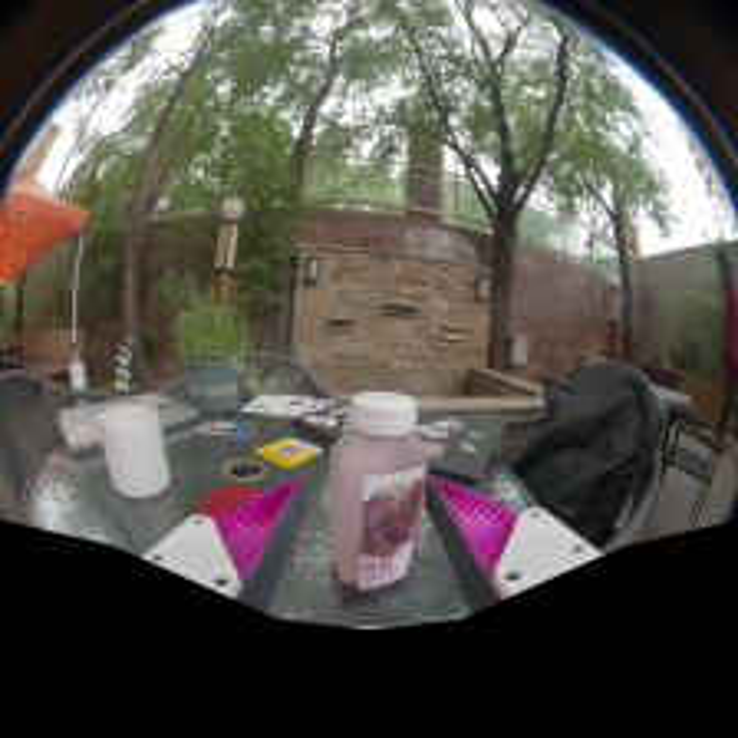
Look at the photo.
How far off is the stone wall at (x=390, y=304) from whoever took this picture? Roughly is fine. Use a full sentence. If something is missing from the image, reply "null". The range from the camera to the stone wall at (x=390, y=304) is 328 centimetres.
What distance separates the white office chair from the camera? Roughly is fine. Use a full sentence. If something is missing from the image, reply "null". null
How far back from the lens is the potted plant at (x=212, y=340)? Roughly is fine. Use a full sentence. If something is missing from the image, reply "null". From the viewpoint of this photo, the potted plant at (x=212, y=340) is 56 centimetres away.
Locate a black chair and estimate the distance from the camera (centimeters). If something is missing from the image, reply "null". (x=601, y=446), 36 centimetres
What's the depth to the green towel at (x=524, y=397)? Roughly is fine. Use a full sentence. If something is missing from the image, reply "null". null
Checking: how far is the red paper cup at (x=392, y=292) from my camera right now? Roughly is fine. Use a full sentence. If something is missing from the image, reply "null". null
